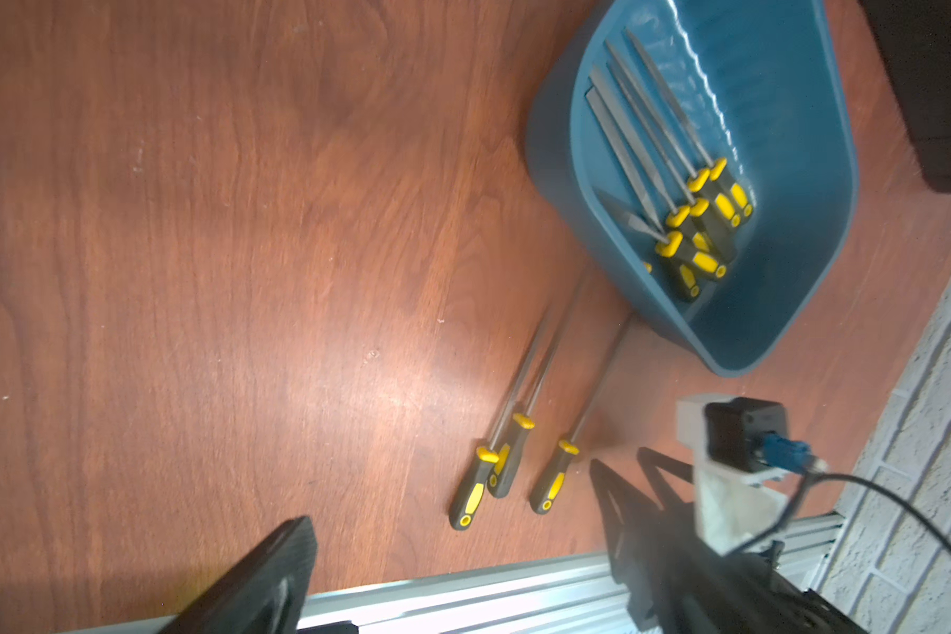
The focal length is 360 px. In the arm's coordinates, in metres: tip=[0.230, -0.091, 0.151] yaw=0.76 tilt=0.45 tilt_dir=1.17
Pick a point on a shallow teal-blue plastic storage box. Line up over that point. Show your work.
Shallow teal-blue plastic storage box: pixel (744, 56)
Spot straight below the gripper: (389, 344)
Offset right in the image ~ 0.232 m
Offset up in the image ~ 0.163 m
Image right, in the arm's axes = (cos(yaw), sin(yaw)) = (cos(0.76), sin(0.76)) = (0.725, 0.689)
Image up, in the arm's axes = (-sin(yaw), cos(yaw)) = (-0.689, 0.725)
Move = offset right * image right + offset up * image up = 0.232 * (0.725, 0.689) + 0.163 * (-0.689, 0.725) = (0.056, 0.278) m
Goal = tip + move = (0.230, -0.091) + (0.056, 0.278) = (0.286, 0.187) m
Length of the move = sqrt(0.056**2 + 0.278**2) = 0.284 m
Lined up already (within 0.02 m)? 0.284 >= 0.02, so no
